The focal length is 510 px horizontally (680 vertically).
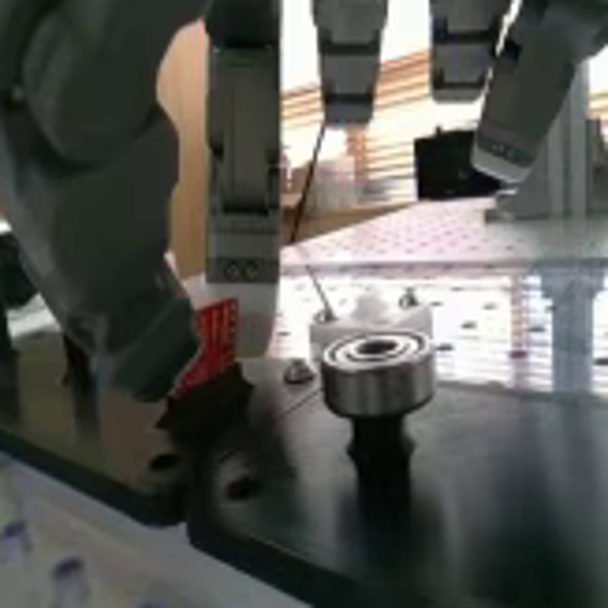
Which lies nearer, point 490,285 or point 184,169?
point 490,285

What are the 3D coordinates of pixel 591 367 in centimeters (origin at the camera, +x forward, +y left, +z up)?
(14.6, -8.3, -1.4)

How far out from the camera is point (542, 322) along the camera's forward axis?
0.19m

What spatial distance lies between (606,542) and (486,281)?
0.20 meters

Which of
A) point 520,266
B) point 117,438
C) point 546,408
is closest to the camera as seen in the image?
point 546,408

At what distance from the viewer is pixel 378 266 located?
354 millimetres

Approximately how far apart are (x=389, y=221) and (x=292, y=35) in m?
3.15

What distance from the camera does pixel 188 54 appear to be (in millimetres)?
3316

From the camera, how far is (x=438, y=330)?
202 mm

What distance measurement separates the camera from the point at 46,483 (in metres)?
0.14

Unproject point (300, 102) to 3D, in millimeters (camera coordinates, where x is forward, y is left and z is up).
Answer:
(3462, 24, 1031)

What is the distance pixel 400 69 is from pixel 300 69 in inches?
32.55

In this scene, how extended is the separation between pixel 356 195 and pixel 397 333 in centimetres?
302.9

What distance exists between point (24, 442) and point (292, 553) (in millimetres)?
98

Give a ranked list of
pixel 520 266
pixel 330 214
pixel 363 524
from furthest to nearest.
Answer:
pixel 330 214 > pixel 520 266 > pixel 363 524

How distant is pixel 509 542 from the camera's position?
78 millimetres

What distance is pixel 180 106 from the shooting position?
3276 mm

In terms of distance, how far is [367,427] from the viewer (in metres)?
0.10

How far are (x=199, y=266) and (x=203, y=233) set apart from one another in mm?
173

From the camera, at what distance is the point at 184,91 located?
3.30 m

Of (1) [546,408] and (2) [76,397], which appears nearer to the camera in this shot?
(1) [546,408]

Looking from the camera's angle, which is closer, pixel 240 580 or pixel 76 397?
pixel 240 580

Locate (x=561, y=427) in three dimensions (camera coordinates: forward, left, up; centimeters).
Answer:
(10.6, -5.4, -2.0)
